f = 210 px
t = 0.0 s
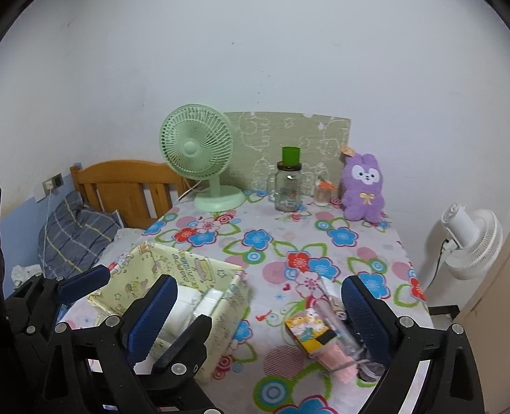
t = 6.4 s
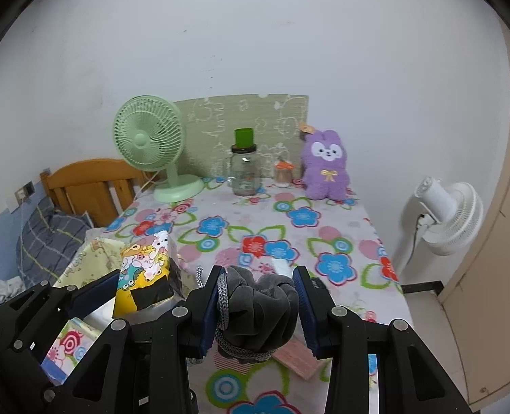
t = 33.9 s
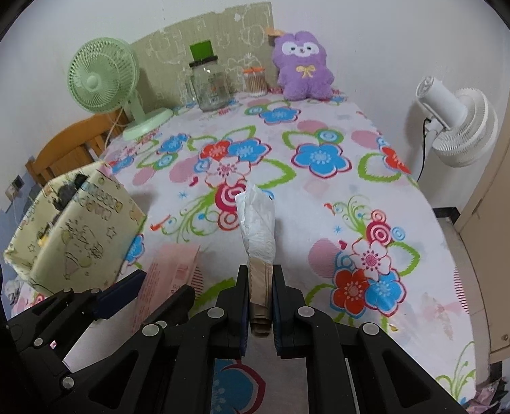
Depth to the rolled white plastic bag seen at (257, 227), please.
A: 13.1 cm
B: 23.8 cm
A: 13.1 cm

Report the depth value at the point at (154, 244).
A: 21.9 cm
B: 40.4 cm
A: 21.9 cm

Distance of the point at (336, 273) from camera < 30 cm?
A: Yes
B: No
A: Yes

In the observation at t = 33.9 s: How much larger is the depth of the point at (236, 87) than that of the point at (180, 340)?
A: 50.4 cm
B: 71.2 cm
A: 50.4 cm

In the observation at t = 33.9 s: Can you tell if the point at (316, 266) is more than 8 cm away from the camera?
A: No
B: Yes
B: Yes

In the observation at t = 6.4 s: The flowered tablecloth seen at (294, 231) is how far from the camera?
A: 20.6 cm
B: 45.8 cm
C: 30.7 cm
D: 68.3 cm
B: 45.8 cm

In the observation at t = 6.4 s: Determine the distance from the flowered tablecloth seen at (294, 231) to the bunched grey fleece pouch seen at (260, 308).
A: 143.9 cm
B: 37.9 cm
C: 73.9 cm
B: 37.9 cm

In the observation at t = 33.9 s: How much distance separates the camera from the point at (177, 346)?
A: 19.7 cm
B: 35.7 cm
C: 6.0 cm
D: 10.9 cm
C: 6.0 cm

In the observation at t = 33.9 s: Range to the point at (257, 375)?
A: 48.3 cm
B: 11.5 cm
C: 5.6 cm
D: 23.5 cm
B: 11.5 cm

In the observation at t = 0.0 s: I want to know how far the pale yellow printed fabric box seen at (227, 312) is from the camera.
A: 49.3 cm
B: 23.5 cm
B: 23.5 cm

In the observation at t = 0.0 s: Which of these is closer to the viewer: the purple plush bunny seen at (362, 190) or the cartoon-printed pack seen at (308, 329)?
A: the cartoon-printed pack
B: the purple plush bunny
A: the cartoon-printed pack

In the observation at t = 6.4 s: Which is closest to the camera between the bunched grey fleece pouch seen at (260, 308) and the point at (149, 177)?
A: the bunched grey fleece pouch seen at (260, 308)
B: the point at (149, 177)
A: the bunched grey fleece pouch seen at (260, 308)

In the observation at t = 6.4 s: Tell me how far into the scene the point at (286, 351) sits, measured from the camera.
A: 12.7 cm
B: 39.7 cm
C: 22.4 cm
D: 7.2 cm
C: 22.4 cm

